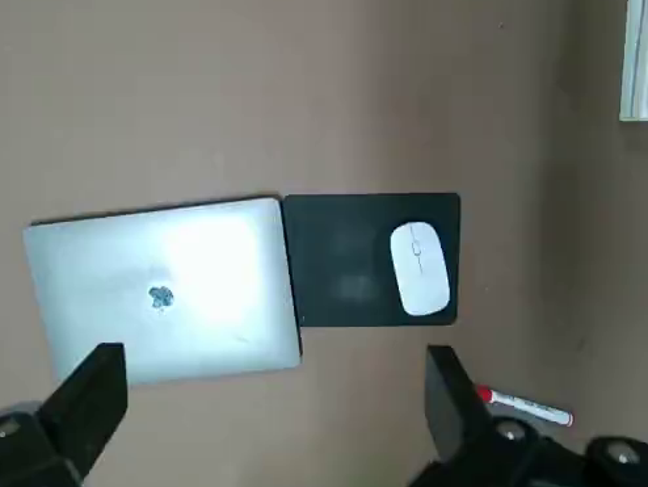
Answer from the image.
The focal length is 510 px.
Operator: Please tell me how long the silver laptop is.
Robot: 30.3 centimeters or so.
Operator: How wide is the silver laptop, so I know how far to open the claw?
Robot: Approximately 20.7 centimeters.
